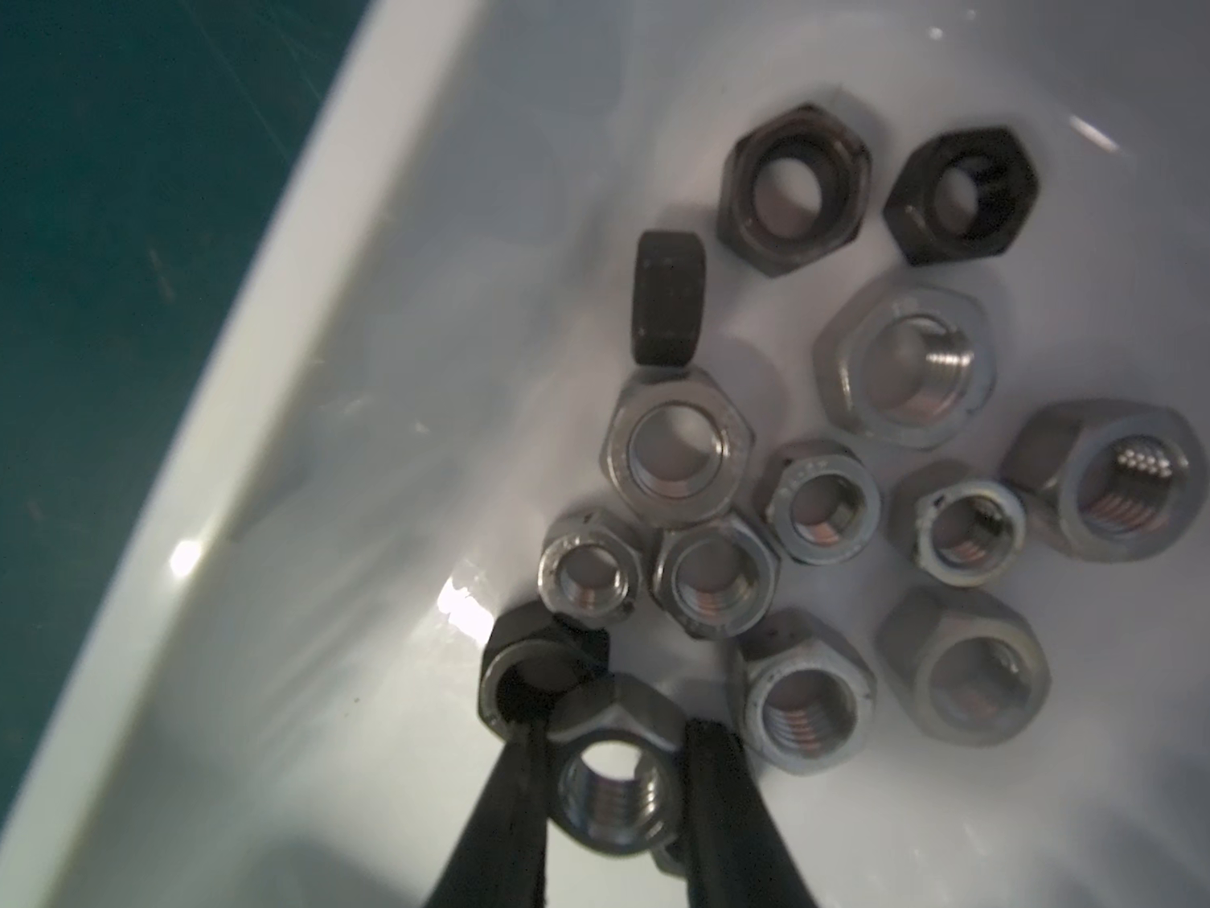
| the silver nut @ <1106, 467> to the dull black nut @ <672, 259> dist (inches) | 3.4 |
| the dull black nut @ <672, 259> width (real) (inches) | 0.4 |
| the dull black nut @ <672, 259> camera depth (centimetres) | 8.2 |
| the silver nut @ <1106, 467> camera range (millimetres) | 97 |
